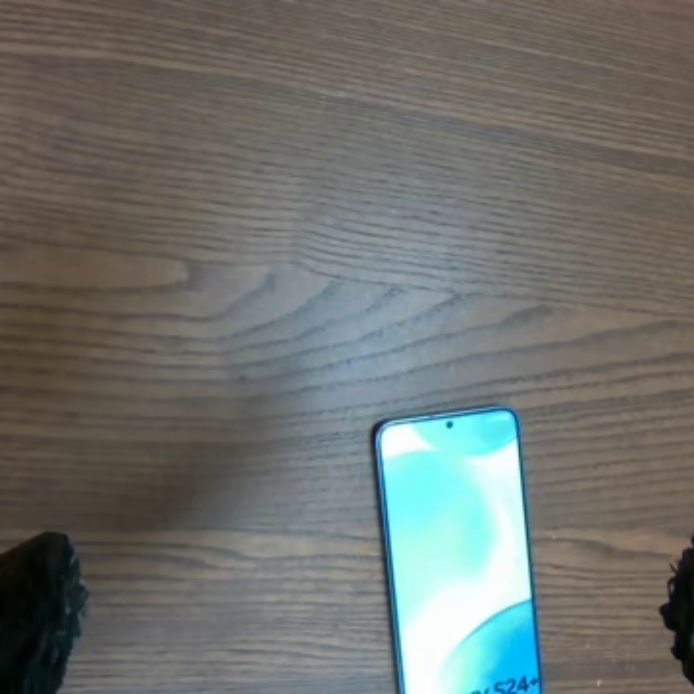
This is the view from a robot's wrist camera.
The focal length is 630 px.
From the end effector fingertips to the phone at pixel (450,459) it is 217 millimetres.
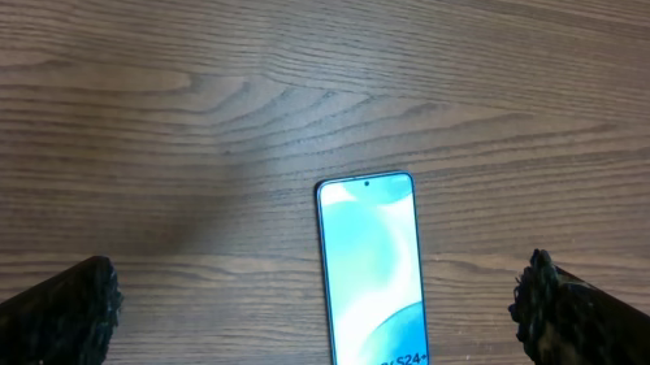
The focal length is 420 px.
From the end effector fingertips to the phone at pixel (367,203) it is 217 millimetres.
